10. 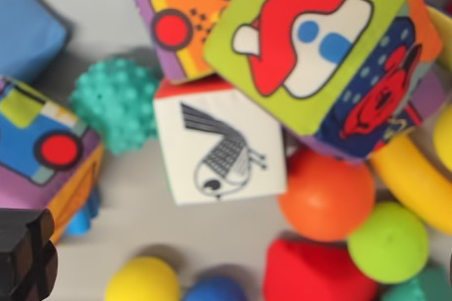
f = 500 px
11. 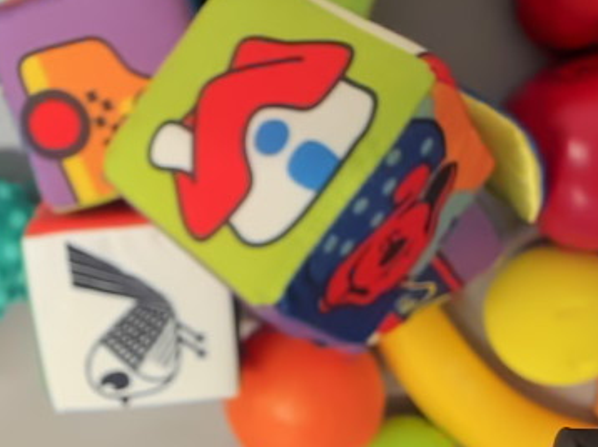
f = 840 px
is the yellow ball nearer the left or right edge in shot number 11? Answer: right
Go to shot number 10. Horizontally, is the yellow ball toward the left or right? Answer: left
